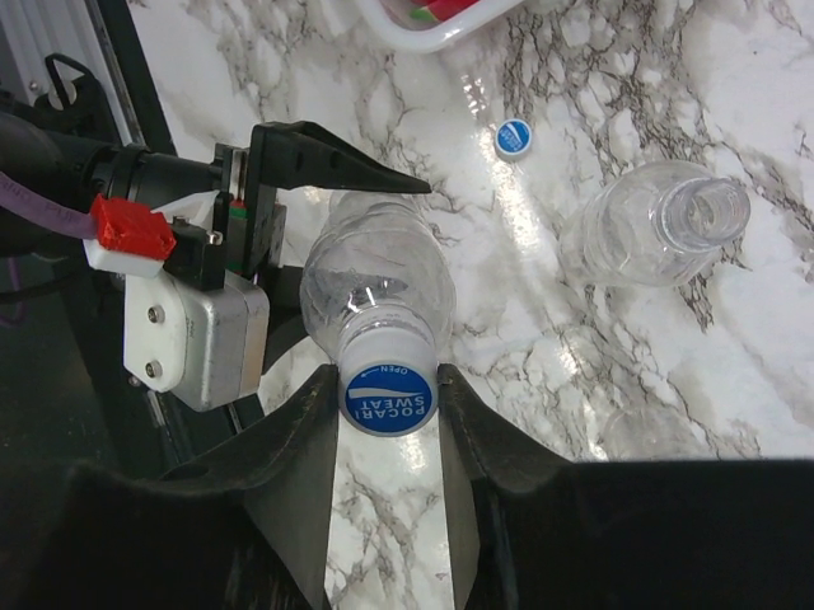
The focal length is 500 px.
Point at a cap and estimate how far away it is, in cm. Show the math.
Pixel: (513, 139)
Edges: (495, 139), (531, 139)
Span in the image = 531 - 495 = 36 px
True span: about 2.7 cm
Distance from the camera = focal length * true span / span in the image = 500 * 2.7 / 36 = 37.5 cm
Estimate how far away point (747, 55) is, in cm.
37.1
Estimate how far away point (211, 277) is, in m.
0.155
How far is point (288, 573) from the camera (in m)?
0.079
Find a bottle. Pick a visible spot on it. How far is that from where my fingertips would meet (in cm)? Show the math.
Where the fingertips would meet: pixel (389, 373), depth: about 14.9 cm
Bottle: pixel (663, 221), depth: about 20.8 cm
Forward = object depth - fingertip depth = 20.8 - 14.9 = 5.9 cm
Right of the fingertips: about 11.2 cm
Down from the fingertips: about -5.6 cm
Distance = sqrt(forward^2 + right^2 + down^2) = sqrt(5.9^2 + 11.2^2 + (-5.6)^2) = 13.8 cm
